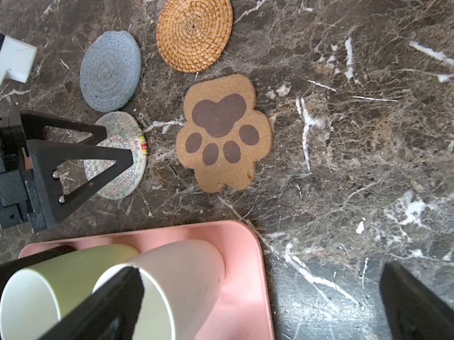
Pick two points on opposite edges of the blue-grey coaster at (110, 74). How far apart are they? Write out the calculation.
Real size ≈ 10.5 cm
Edges: (108, 112), (112, 31)
Size in pixels = √((112 - 108)² + (112 - 31)²) = 81 px
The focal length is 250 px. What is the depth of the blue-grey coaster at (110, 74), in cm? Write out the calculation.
Distance = focal length · real size / size in pixels = 250 · 10.5 / 81 = 32.4 cm
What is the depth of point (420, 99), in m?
0.224
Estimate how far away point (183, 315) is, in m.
0.182
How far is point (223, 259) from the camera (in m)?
0.272
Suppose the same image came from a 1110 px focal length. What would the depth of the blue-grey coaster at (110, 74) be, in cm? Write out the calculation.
Distance = focal length · real size / size in pixels = 1110 · 10.5 / 81 = 143.9 cm
